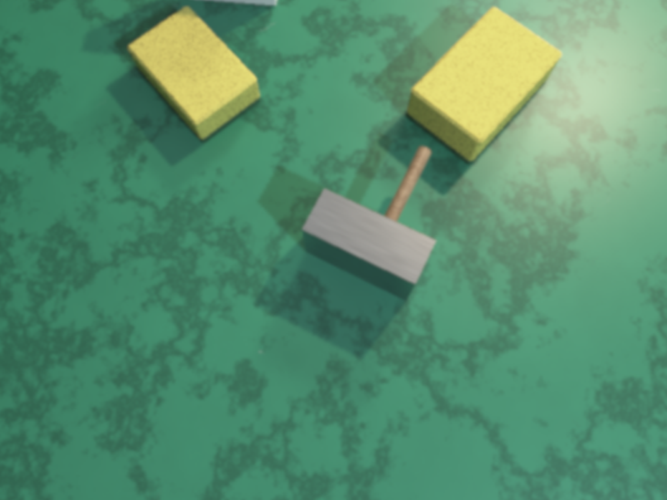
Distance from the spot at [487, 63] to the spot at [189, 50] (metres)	0.215
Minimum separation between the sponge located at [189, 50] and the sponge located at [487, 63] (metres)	0.111
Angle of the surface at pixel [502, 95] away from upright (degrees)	90
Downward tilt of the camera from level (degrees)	74
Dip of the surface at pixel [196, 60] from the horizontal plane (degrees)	0
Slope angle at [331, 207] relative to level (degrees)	0
